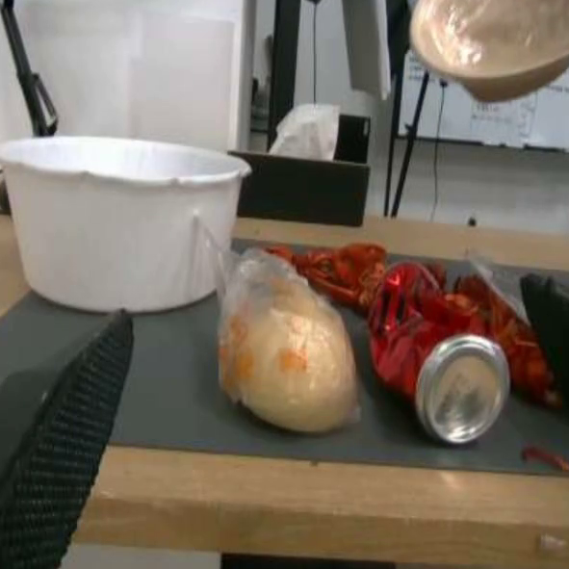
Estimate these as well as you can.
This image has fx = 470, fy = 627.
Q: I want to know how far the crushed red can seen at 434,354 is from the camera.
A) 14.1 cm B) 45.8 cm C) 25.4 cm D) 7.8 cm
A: C
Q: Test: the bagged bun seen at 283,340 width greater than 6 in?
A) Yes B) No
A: B
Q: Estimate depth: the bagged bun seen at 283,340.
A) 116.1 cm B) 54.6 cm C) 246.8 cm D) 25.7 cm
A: D
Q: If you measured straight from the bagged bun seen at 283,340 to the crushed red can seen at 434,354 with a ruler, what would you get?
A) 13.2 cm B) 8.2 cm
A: B
